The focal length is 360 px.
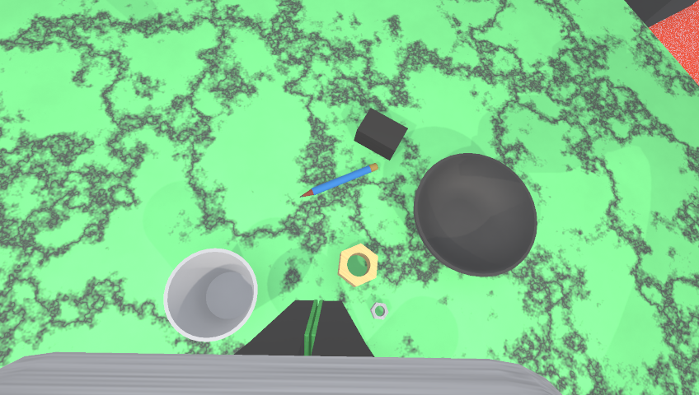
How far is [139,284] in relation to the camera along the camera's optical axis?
1.169ft

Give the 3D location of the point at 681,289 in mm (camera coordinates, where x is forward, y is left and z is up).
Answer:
(421, -392, -109)

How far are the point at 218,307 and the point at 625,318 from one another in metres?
0.446

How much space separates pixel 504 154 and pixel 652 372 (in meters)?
0.287

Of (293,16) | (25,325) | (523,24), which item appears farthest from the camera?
(523,24)

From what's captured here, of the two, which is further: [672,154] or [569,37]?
[569,37]

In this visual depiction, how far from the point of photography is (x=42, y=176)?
1.230 ft

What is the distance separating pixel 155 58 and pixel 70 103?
10.5cm

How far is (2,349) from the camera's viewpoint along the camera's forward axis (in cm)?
32.8

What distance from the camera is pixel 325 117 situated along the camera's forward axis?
1.417ft

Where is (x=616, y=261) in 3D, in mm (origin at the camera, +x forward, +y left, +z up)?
(421, -316, -76)

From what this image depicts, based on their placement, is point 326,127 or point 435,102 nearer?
point 326,127

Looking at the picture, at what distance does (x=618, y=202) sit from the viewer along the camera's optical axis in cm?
44.4

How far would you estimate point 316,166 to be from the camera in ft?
1.353

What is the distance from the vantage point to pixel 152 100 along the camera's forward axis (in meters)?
0.413

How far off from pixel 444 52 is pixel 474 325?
347 millimetres

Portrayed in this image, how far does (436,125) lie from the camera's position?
44.6cm
